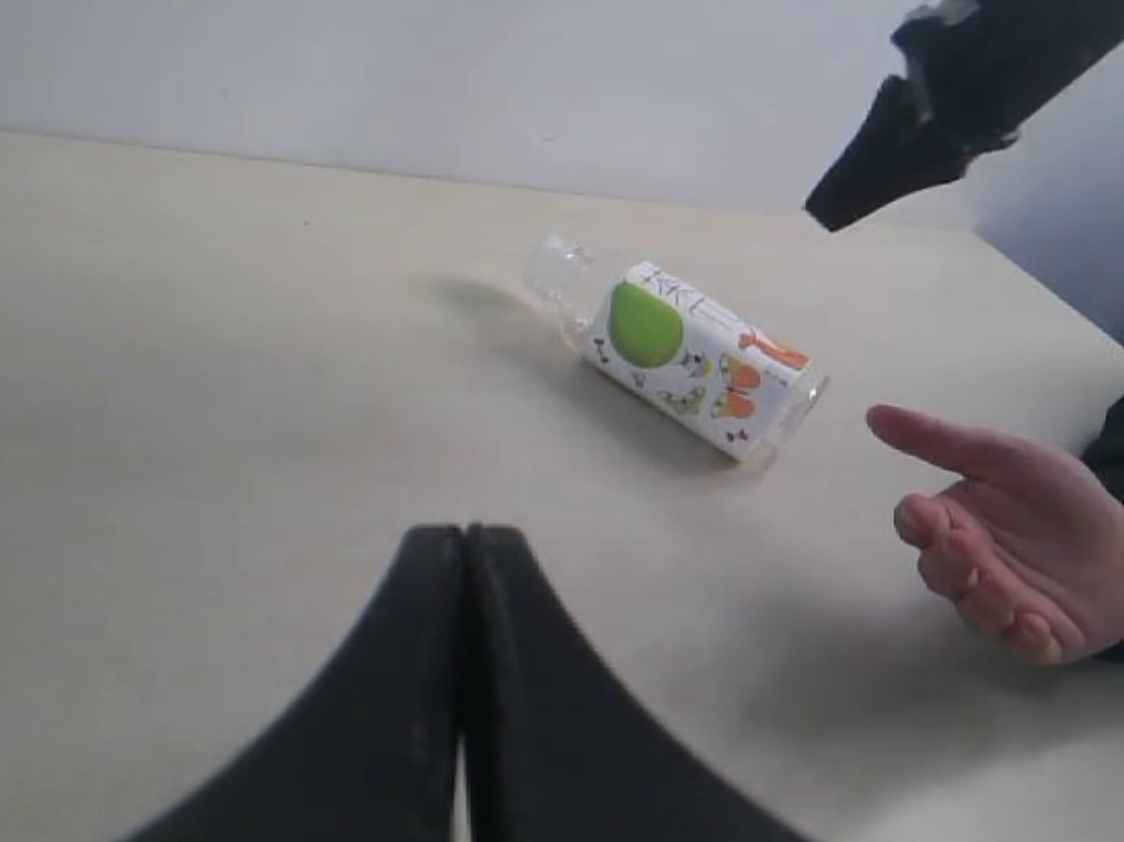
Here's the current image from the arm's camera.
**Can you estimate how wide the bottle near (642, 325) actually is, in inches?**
2.7 in

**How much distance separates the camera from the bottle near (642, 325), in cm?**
56.6 cm

